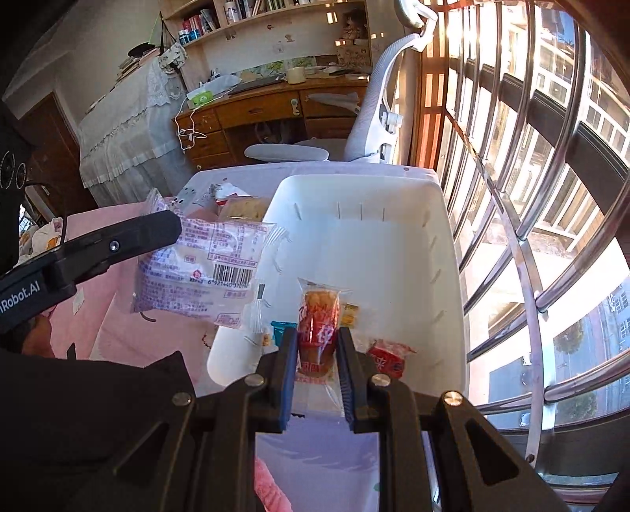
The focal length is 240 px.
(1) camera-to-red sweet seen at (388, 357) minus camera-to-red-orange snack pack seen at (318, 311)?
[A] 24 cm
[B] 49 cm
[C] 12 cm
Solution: [C] 12 cm
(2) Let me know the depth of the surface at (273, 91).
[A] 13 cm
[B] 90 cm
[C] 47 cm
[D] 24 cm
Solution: [B] 90 cm
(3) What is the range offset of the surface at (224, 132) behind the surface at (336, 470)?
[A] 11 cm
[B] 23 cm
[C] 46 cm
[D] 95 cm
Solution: [D] 95 cm
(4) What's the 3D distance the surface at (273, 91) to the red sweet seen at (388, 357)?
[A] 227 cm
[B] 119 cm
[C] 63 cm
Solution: [B] 119 cm
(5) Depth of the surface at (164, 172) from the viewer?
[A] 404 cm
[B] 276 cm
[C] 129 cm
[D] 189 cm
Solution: [C] 129 cm
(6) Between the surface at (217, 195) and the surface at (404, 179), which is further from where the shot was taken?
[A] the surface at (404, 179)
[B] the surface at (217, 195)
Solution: [B] the surface at (217, 195)
